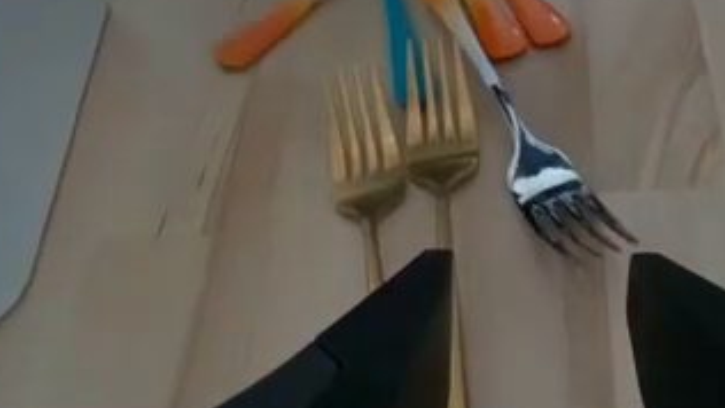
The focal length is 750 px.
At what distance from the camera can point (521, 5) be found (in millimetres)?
306

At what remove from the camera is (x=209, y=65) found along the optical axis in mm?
330

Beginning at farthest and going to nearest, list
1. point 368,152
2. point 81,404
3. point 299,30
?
point 299,30, point 368,152, point 81,404

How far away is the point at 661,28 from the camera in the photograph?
0.287 metres

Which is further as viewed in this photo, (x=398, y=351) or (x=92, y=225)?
(x=92, y=225)

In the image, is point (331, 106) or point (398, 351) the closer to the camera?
point (398, 351)

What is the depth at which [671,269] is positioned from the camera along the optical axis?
0.093m

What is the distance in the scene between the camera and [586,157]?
10.33 inches

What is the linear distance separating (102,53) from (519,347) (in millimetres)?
230

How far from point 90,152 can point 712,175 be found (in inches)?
9.45

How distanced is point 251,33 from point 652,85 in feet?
0.564

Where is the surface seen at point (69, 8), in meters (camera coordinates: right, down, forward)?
(-0.120, -0.082, 0.328)

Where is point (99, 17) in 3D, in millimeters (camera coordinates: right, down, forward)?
(-116, -85, 354)

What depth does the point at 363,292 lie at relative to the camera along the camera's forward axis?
10.02 inches

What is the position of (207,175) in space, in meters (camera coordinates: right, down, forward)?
(-0.057, -0.011, 0.296)

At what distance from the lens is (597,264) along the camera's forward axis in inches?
9.41

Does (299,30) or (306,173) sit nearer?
(306,173)

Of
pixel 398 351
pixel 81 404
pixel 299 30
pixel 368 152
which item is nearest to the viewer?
pixel 398 351

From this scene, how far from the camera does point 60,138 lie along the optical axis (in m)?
0.313

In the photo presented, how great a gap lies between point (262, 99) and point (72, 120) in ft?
0.257

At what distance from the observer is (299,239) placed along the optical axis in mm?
271

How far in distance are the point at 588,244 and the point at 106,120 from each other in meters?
0.203

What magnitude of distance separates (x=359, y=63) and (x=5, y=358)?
0.542 feet
